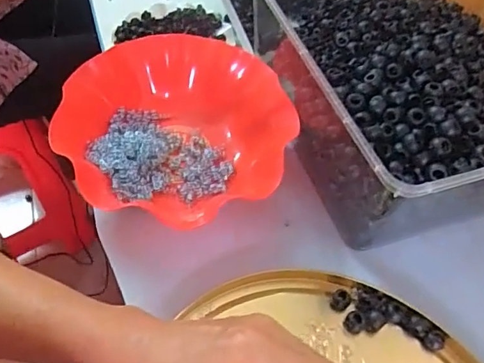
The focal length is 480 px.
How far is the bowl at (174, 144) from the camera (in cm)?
49.3
